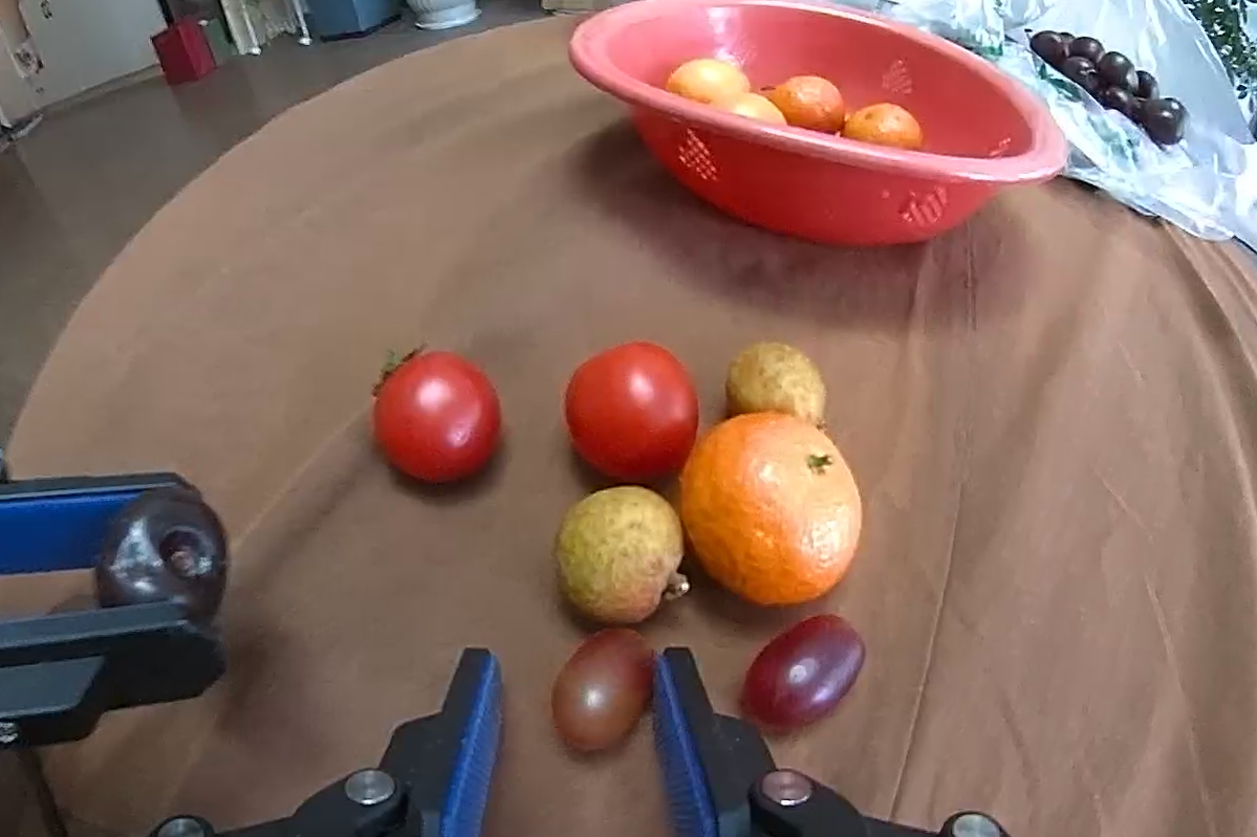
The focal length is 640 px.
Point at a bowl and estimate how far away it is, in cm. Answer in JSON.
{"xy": [819, 186], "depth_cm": 16.7}
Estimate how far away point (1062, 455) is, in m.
0.15
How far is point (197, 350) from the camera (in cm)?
20.6
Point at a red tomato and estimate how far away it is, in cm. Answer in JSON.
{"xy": [632, 409], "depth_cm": 13.9}
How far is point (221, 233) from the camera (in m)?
0.25
